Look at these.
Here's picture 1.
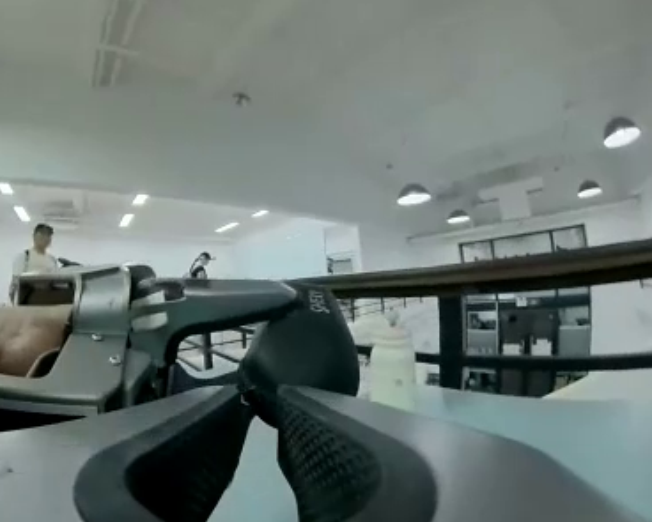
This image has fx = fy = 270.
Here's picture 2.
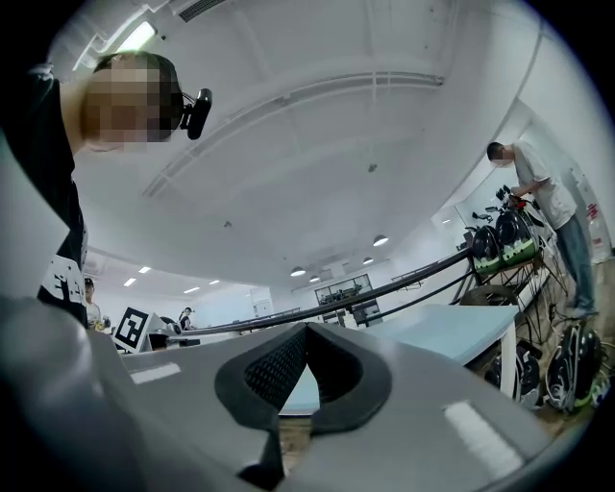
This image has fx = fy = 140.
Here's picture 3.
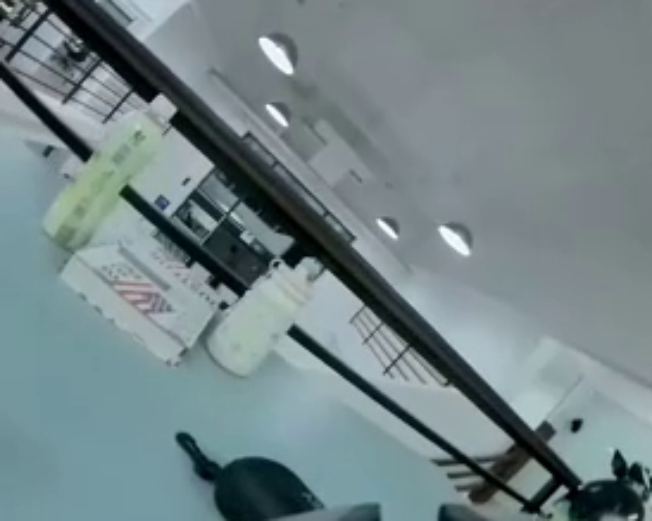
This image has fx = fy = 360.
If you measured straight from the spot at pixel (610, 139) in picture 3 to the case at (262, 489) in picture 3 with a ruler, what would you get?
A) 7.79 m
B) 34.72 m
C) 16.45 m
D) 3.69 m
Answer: D
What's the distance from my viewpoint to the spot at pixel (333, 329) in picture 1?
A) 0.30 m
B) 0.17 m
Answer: B
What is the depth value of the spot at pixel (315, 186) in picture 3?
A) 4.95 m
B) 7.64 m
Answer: B
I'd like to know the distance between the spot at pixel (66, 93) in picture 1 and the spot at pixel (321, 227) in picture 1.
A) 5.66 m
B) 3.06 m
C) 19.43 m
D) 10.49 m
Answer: A
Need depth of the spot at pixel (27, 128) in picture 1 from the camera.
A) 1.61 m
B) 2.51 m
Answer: A
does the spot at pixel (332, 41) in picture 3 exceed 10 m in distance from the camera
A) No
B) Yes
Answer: A
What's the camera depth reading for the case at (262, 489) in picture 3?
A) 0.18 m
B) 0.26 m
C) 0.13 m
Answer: B
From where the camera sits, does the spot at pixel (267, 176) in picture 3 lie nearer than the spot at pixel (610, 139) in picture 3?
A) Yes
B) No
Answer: A
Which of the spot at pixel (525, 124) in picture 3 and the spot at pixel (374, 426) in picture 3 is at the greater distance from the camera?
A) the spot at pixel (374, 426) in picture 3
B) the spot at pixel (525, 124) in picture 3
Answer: B
